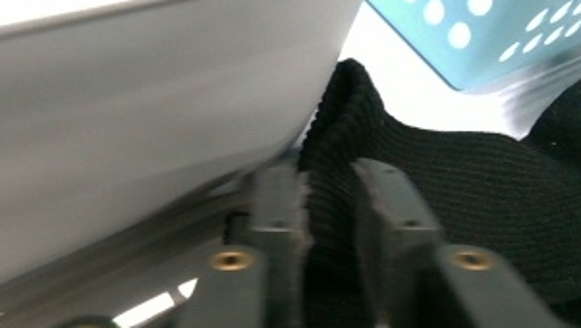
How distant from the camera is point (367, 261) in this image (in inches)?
3.46

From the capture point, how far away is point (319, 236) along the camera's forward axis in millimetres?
97

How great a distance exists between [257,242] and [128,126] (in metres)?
0.032

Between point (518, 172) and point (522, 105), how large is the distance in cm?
6.4

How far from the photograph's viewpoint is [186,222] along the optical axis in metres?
0.118

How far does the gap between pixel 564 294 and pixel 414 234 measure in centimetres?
4.8

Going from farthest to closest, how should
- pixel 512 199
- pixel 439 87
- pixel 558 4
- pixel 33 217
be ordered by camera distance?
pixel 439 87, pixel 558 4, pixel 512 199, pixel 33 217

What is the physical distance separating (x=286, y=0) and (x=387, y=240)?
4.7 cm

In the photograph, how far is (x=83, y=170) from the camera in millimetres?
80

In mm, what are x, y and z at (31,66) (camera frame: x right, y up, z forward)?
(-35, 13, 55)

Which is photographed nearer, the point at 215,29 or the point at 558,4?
the point at 215,29

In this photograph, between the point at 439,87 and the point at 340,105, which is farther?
the point at 439,87

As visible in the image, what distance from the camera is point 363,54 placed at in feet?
0.590

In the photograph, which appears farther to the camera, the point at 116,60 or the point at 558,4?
the point at 558,4

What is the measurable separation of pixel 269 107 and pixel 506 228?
72mm

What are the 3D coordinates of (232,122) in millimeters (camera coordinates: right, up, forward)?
(-14, 10, 98)

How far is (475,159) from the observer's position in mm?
135

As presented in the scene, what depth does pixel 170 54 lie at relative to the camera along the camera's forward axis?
0.069 m

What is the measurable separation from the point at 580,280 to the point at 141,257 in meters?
0.108

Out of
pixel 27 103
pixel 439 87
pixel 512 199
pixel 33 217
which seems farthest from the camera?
pixel 439 87

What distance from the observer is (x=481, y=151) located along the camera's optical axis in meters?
0.137

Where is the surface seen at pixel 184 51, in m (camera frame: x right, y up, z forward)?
(-0.018, 0.019, 0.070)

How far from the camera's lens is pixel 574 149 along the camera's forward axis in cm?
15.8
